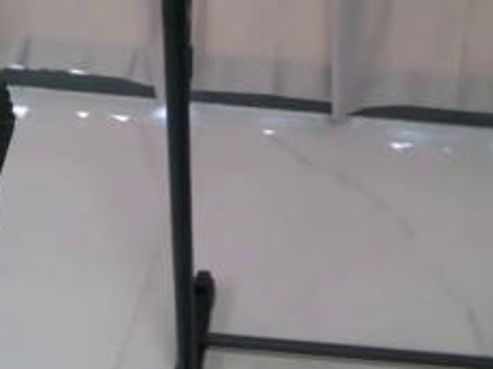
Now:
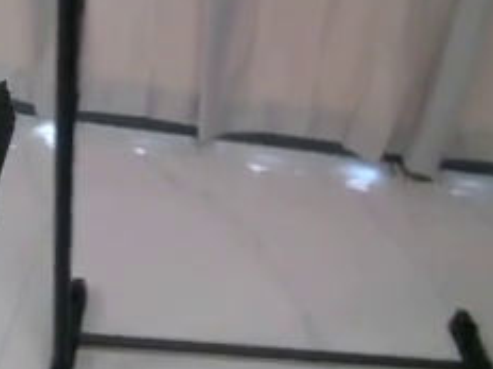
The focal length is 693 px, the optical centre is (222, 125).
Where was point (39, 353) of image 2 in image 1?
[164, 354]
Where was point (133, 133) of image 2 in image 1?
[260, 112]
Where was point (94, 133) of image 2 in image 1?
[219, 114]
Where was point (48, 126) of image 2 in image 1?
[163, 109]
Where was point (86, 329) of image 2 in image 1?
[215, 328]
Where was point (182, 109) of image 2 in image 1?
[313, 84]
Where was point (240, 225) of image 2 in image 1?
[384, 209]
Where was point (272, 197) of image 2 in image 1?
[420, 177]
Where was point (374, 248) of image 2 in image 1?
out of view
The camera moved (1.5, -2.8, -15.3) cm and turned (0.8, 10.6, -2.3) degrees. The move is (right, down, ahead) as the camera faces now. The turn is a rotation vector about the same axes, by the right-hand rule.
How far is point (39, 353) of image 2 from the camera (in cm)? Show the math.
Match in image 1: (164, 354)
Lens distortion: small
Corrected for the turn = (164, 354) rotated by (-0.8, -10.6, 2.3) degrees = (21, 368)
Disparity in x = 21 − 39 = -18 px
Pixels from centre = 21 − 222 = -201 px
Depth = (focal length × move right − pixels from centre × move ahead) / disparity = (693 × 1.5 − (-201) × (-15.3)) / (-18) = (1039.5 − 3075.3) / (-18) = -2035.8 / (-18) = 113.1 cm
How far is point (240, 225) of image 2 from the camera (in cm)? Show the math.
Match in image 1: (384, 209)
Lens distortion: small
Corrected for the turn = (384, 209) rotated by (-0.8, -10.6, 2.3) degrees = (250, 220)
Disparity in x = 250 − 240 = 10 px
Pixels from centre = 250 − 222 = 28 px
Depth = (focal length × move right − pixels from centre × move ahead) / disparity = (693 × 1.5 − 28 × (-15.3)) / 10 = (1039.5 − (-428.4)) / 10 = 1467.9 / 10 = 146.8 cm
